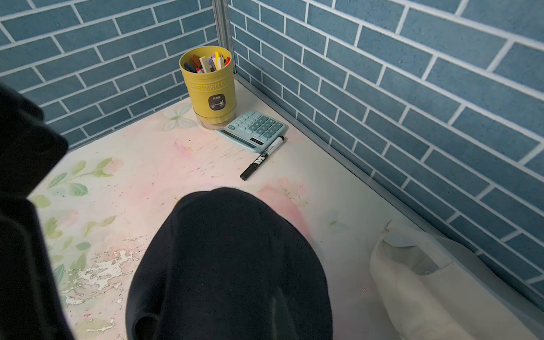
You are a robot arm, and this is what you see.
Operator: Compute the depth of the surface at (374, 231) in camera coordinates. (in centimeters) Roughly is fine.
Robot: 46 centimeters.
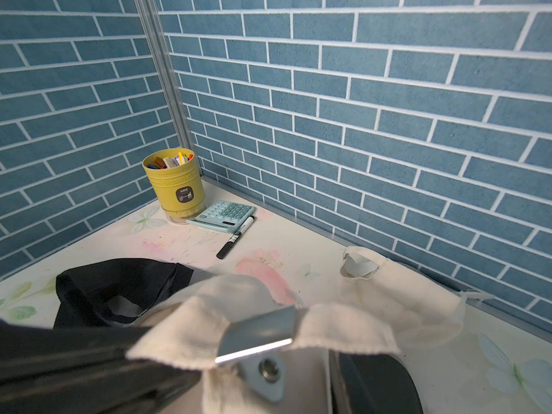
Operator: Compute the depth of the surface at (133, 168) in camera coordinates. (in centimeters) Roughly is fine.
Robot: 77 centimeters.
